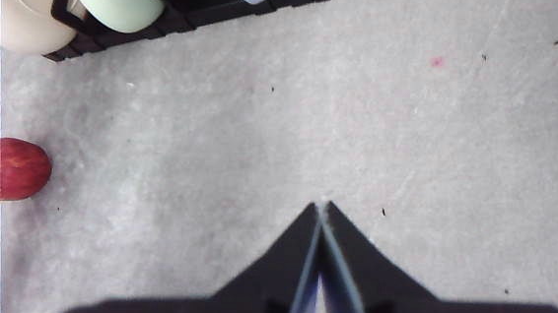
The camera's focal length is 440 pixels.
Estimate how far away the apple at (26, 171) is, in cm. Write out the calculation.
Real size ≈ 6.5 cm
Edge pixels: (26, 141), (26, 198)
Apparent size = 198 − 141 = 57 px
Distance from the camera = focal length × real size / apparent size = 440 × 6.5 / 57 = 50.2 cm
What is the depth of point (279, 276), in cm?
8.7
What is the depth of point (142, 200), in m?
0.47
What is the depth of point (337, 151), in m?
0.39
